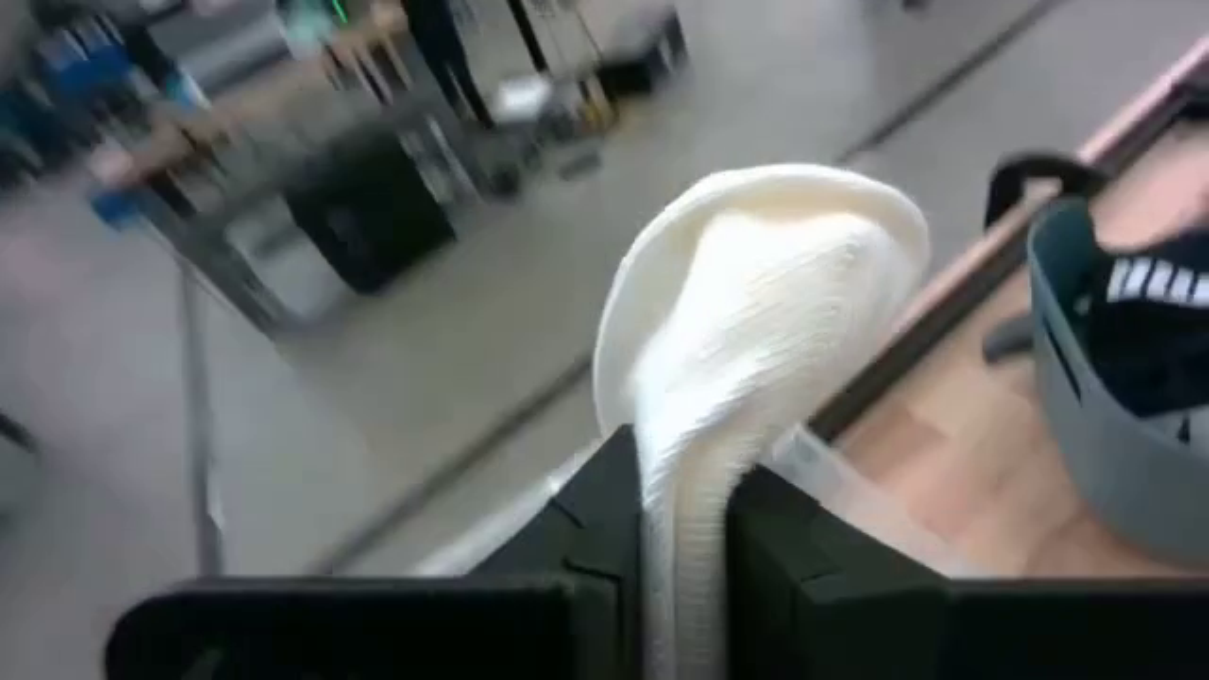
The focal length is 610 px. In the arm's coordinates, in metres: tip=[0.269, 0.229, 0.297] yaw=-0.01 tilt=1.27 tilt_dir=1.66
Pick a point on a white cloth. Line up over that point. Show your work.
White cloth: pixel (758, 323)
Spot straight below the gripper: (666, 451)
Error right in the picture ≈ 0.020 m
Error up in the picture ≈ -0.004 m
Picture right, in the arm's axes = (cos(yaw), sin(yaw)) = (cos(-0.01), sin(-0.01)) = (1.000, -0.010)
Picture up, in the arm's axes = (-sin(yaw), cos(yaw)) = (0.010, 1.000)
Move = error right * picture right + error up * picture up = 0.020 * (1.000, -0.010) + (-0.004) * (0.010, 1.000) = (0.020, -0.004) m
Goal = tip + move = (0.269, 0.229) + (0.020, -0.004) = (0.289, 0.225) m
Distance to move = sqrt(0.020^2 + (-0.004)^2) = 0.02040 m
Lined up already (within 0.02 m)? 0.02040 >= 0.02, so no
